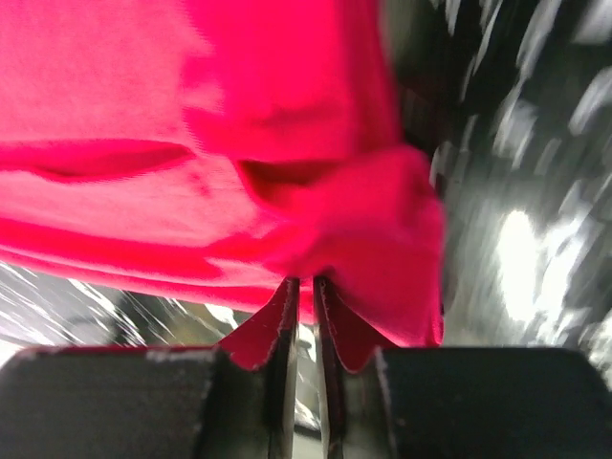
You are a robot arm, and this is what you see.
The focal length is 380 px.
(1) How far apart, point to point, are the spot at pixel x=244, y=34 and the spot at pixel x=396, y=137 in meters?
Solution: 0.043 meters.
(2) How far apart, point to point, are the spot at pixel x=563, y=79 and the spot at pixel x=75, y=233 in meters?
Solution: 0.211 meters.
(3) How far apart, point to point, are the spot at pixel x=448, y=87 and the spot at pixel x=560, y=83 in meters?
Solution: 0.021 meters.
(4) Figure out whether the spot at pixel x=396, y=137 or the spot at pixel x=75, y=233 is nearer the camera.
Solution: The spot at pixel x=396, y=137.
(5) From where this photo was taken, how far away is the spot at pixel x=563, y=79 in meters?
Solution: 0.072 meters.
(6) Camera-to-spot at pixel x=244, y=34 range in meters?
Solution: 0.086 meters.
